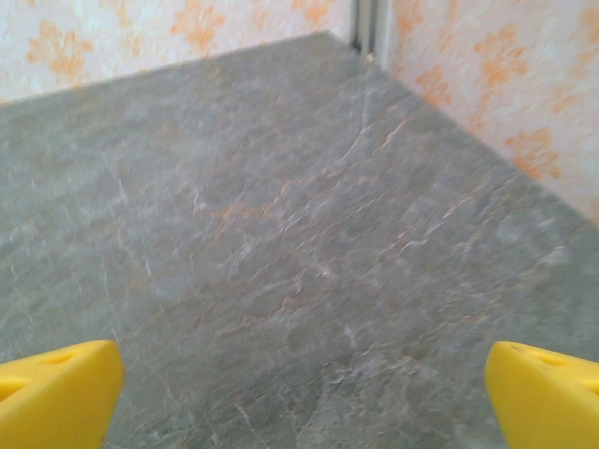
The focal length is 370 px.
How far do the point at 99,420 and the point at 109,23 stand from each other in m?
0.409

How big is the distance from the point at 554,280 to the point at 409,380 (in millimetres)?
104

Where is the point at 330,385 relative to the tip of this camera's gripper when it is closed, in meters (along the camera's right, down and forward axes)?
(0.012, 0.041, 0.076)

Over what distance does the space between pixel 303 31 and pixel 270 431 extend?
1.459 feet

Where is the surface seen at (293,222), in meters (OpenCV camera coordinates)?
(-0.006, 0.000, 0.241)

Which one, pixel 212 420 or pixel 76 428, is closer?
pixel 76 428

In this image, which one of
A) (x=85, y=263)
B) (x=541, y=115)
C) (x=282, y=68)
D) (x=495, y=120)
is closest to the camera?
(x=85, y=263)

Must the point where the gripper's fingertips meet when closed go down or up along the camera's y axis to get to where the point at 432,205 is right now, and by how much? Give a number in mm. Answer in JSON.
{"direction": "up", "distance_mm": 46}

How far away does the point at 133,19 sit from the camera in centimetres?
37.7

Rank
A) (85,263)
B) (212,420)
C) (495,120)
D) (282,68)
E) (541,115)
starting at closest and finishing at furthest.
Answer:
1. (212,420)
2. (85,263)
3. (541,115)
4. (495,120)
5. (282,68)

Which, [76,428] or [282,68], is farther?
[282,68]

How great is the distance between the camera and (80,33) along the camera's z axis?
0.367 meters

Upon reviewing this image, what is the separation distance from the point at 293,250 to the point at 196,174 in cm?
10.8

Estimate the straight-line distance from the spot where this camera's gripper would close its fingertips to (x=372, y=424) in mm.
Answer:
88

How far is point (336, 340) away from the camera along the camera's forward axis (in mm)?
184

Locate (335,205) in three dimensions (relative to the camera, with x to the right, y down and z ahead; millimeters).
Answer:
(22, -11, 250)

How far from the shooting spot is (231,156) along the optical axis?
11.55 inches

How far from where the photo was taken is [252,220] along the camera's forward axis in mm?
244

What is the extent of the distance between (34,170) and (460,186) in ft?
1.088

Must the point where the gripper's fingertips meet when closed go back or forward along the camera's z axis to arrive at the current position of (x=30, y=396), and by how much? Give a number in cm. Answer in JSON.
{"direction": "back", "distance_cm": 2.8}

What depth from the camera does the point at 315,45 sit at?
438mm

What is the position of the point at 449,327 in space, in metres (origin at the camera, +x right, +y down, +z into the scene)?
(0.075, 0.054, 0.186)

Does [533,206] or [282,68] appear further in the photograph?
[282,68]

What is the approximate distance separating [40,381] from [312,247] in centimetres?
16.6

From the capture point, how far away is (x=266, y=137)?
31.0 centimetres

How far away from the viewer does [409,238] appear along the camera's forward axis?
0.742 feet

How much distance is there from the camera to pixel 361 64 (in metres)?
0.395
